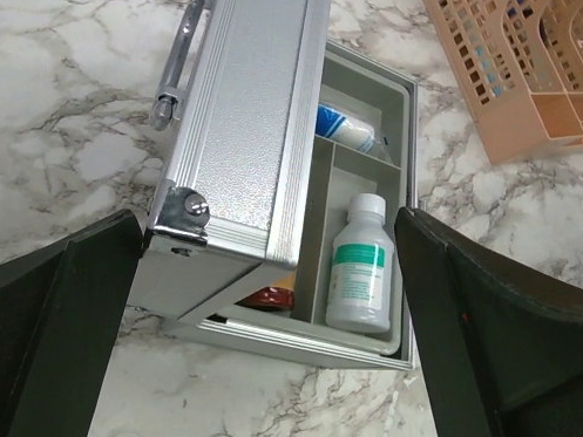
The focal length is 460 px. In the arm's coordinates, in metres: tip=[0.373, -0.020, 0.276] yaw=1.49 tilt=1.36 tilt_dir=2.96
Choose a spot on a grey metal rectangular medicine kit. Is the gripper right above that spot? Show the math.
Grey metal rectangular medicine kit: pixel (252, 196)
Where the gripper would land: (267, 219)
Offset right in the picture ≈ -0.014 m
Offset up in the picture ≈ -0.002 m
Picture right, in the arm's axes = (cos(yaw), sin(yaw)) = (cos(1.49), sin(1.49)) = (0.081, 0.997)
Picture up, in the arm's axes = (-sin(yaw), cos(yaw)) = (-0.997, 0.081)
Move = offset right * picture right + offset up * picture up = -0.014 * (0.081, 0.997) + (-0.002) * (-0.997, 0.081) = (0.001, -0.014) m
Target = tip + move = (0.373, -0.020) + (0.001, -0.014) = (0.374, -0.034) m
Length of the move = sqrt(0.001^2 + (-0.014)^2) = 0.014 m
Lined up (within 0.02 m)? 0.014 < 0.02, so yes
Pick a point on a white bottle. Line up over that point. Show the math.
White bottle: pixel (364, 248)
Where the gripper would land: (267, 219)
Offset right in the picture ≈ 0.132 m
Offset up in the picture ≈ 0.042 m (as if seen from straight overhead; perspective puts the point's pixel below the landing spot)
Picture right, in the arm's axes = (cos(yaw), sin(yaw)) = (cos(1.49), sin(1.49)) = (0.081, 0.997)
Picture up, in the arm's axes = (-sin(yaw), cos(yaw)) = (-0.997, 0.081)
Move = offset right * picture right + offset up * picture up = 0.132 * (0.081, 0.997) + 0.042 * (-0.997, 0.081) = (-0.031, 0.135) m
Target = tip + move = (0.373, -0.020) + (-0.031, 0.135) = (0.342, 0.115) m
Length of the move = sqrt((-0.031)^2 + 0.135^2) = 0.139 m
Lined up before moving (within 0.02 m)? 0.139 >= 0.02, so no
